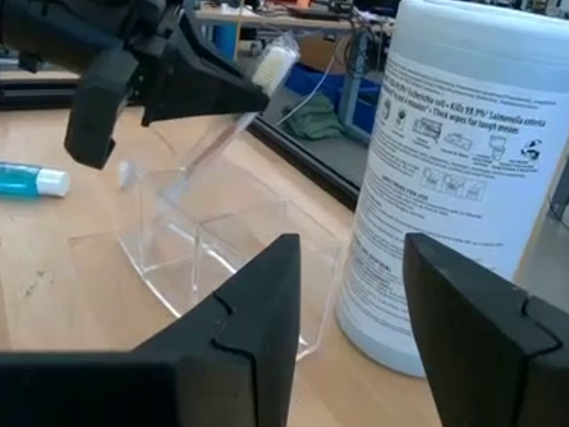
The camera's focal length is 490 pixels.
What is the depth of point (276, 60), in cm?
32.5
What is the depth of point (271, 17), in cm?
236.1
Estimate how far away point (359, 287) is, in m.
0.300
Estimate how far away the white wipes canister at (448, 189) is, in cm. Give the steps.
Actual size ≈ 9.5 cm
Endpoints: (365, 171), (541, 209)
Apparent size = √((541 − 365)² + (209 − 171)²) = 180 px
Depth = focal length × actual size / apparent size = 490 × 9.5 / 180 = 25.9 cm
